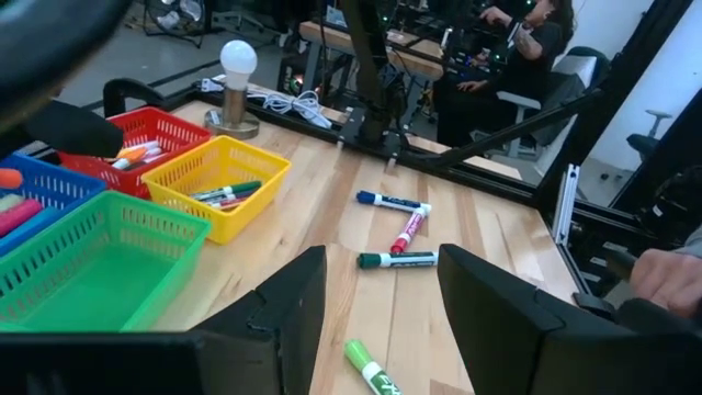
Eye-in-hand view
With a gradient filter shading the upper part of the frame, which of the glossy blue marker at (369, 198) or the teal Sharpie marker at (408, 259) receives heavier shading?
the glossy blue marker
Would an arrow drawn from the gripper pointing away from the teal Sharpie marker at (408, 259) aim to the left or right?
left
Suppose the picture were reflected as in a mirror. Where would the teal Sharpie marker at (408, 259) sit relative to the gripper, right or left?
left
